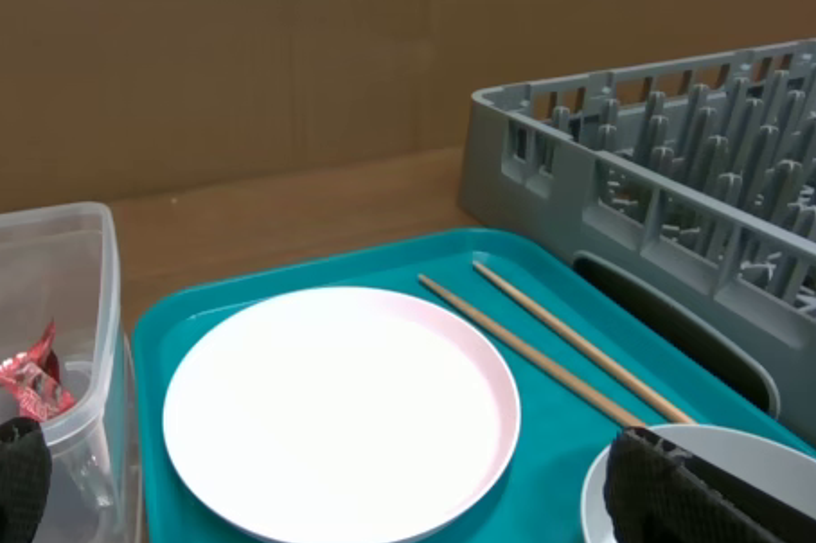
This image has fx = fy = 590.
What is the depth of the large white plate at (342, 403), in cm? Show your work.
Actual size ≈ 17.7 cm
Edge pixels: (164, 421), (518, 421)
Size in pixels = 518 − 164 = 354 px
Depth = focal length × actual size ÷ size in pixels = 590 × 17.7 ÷ 354 = 29.5 cm
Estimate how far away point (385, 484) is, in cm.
27.6
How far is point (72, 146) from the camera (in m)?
0.555
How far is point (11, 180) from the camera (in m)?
0.553
